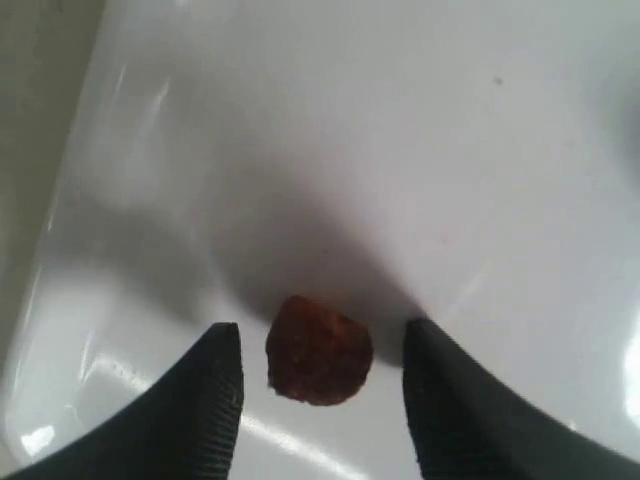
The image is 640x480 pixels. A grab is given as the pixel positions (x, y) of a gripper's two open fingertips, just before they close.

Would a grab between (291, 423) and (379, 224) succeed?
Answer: Yes

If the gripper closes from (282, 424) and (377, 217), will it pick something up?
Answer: Yes

